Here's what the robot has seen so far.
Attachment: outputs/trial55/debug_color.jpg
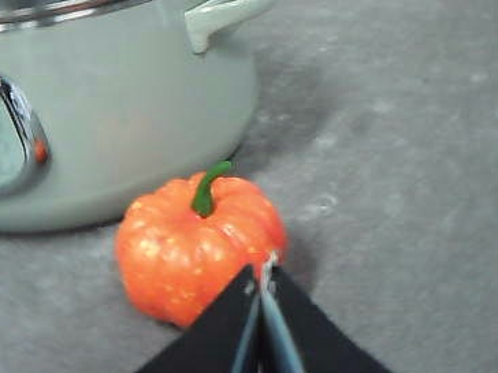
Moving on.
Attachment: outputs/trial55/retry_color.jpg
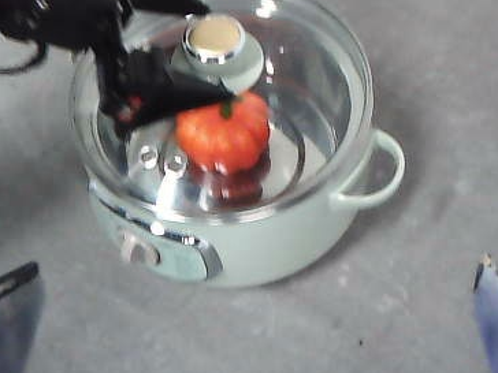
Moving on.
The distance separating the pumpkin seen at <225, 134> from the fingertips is 37.8 centimeters.
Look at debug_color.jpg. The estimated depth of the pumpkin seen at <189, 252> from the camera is 27.5 centimeters.
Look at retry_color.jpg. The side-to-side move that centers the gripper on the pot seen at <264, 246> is 0.3 centimeters to the right.
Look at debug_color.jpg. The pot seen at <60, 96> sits 21.8 centimeters from the gripper's fingertips.
